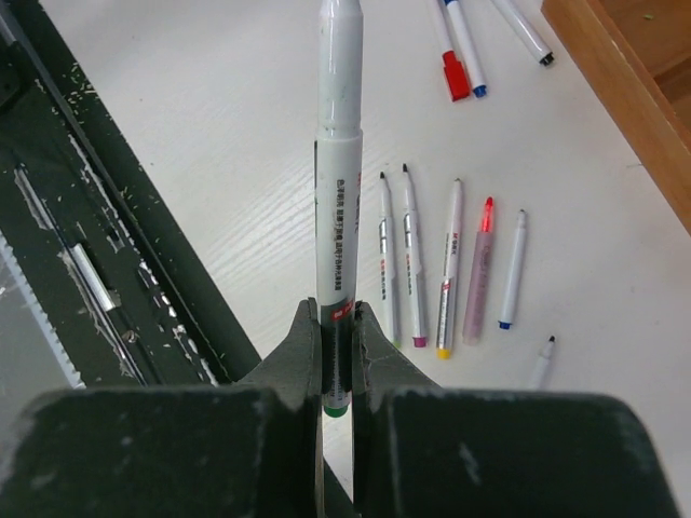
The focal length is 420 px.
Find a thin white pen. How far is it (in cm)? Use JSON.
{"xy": [414, 264], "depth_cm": 30.5}
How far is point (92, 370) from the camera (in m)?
0.372
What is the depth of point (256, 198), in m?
0.344
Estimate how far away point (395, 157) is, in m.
0.318
